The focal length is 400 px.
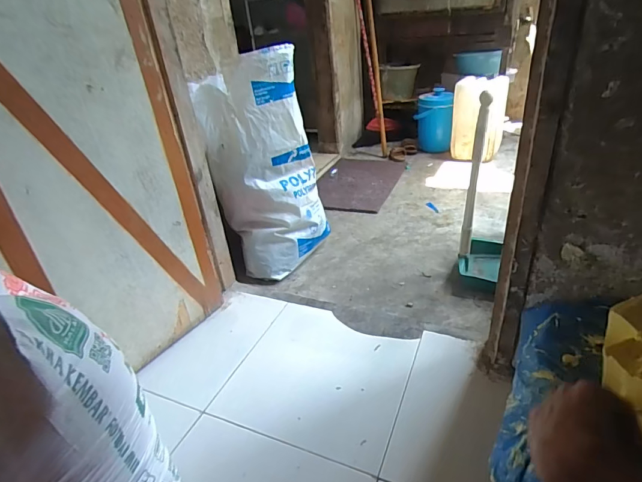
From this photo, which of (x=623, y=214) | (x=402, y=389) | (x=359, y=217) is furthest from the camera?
(x=359, y=217)

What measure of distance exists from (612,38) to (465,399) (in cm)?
67.8

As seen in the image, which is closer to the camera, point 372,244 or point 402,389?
point 402,389

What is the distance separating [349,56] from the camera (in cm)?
238.8

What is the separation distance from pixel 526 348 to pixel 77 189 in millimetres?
889

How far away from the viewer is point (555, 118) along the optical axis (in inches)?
24.30

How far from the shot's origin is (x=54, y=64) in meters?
0.734

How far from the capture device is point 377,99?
2391mm

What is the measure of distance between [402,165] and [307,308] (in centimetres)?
127.7

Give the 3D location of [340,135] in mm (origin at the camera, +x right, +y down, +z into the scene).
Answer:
(118, -626, 2358)

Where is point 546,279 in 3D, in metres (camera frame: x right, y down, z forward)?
(0.416, 0.070, 0.733)

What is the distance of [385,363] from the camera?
92.5cm

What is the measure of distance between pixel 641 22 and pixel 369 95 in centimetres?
218.4

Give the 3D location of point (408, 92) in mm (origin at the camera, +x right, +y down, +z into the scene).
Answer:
(563, -950, 2547)

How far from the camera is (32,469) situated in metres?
0.446

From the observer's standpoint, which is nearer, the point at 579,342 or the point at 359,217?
the point at 579,342

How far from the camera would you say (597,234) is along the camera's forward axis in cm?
66.4

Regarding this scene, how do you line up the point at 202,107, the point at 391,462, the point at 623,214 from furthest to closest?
1. the point at 202,107
2. the point at 391,462
3. the point at 623,214

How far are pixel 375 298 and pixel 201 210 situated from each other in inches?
22.27

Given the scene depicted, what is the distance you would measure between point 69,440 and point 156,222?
55.1 cm

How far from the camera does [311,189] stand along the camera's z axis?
134.5cm

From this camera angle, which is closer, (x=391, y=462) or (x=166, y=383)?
(x=391, y=462)

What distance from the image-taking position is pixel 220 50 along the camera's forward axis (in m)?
1.404
